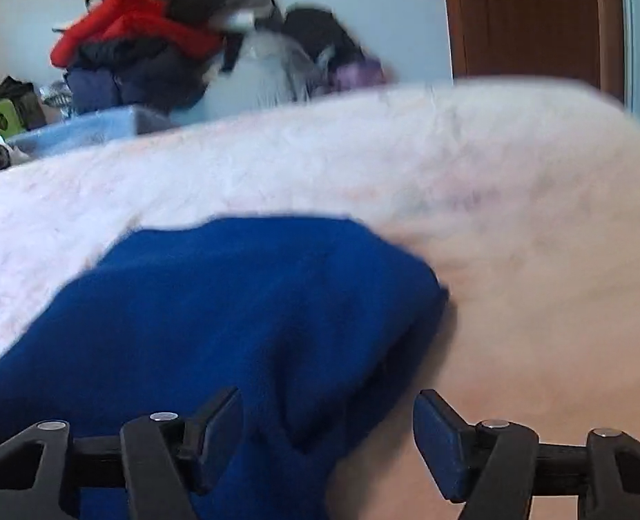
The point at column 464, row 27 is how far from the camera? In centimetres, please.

212.9 centimeters

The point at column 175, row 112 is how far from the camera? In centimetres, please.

187.9 centimeters

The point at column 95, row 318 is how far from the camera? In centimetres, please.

25.5 centimeters

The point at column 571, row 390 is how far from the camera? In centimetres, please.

20.9 centimeters

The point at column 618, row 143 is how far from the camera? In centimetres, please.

43.3 centimeters

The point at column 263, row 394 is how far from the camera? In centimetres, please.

19.0 centimeters

